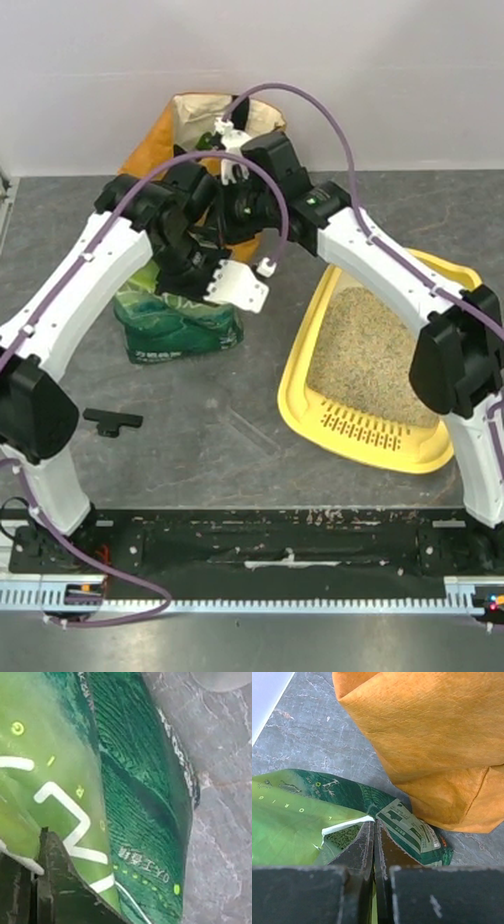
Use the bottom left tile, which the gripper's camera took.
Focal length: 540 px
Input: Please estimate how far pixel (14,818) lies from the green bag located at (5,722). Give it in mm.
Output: Approximately 27 mm
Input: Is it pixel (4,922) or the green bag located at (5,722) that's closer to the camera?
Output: Pixel (4,922)
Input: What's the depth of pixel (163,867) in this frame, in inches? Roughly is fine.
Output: Approximately 9 in
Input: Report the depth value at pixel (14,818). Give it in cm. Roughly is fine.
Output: Approximately 13 cm
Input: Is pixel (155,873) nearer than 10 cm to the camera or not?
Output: No
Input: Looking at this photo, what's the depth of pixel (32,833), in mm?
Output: Approximately 134 mm
